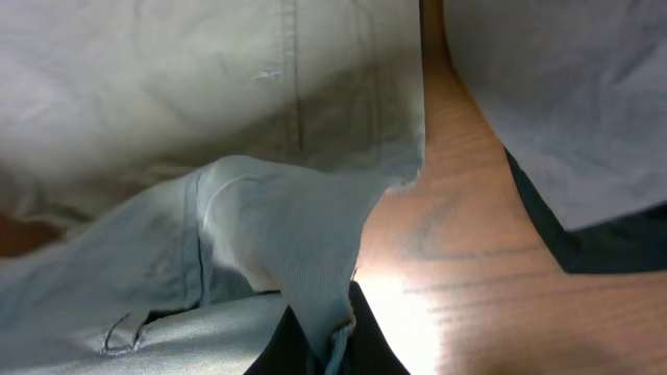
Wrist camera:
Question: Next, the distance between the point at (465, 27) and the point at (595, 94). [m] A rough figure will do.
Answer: Around 0.10 m, point to point.

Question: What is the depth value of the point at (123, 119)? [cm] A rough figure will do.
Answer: It's about 35 cm away.

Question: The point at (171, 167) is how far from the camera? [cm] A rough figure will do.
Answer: 33 cm from the camera.

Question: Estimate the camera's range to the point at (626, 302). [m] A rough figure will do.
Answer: I'd estimate 0.25 m.

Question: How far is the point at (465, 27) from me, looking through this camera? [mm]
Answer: 245 mm.

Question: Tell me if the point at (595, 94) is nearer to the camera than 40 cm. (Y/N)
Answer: Y.

